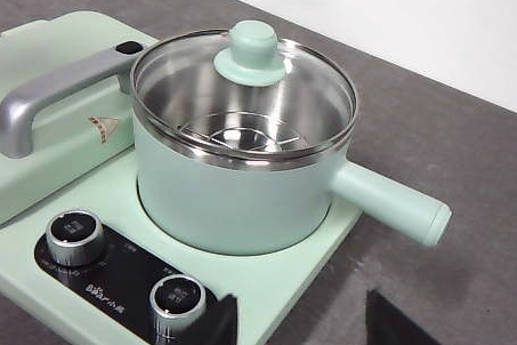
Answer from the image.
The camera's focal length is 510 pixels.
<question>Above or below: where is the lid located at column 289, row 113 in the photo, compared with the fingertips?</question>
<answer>In the photo, the lid located at column 289, row 113 is above the fingertips.</answer>
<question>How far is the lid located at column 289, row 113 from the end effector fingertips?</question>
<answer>I estimate 29.5 cm.</answer>
